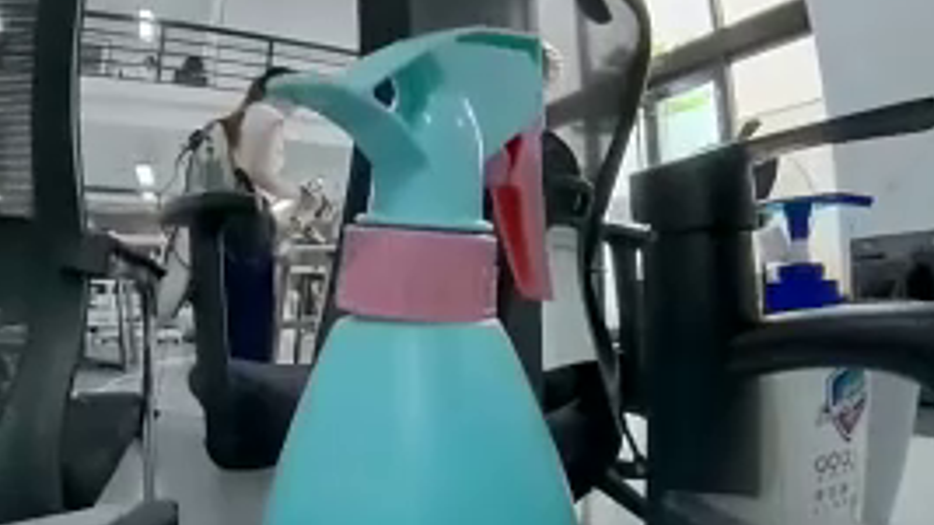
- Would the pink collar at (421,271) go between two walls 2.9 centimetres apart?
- Yep
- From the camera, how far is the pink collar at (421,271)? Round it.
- 0.08 metres
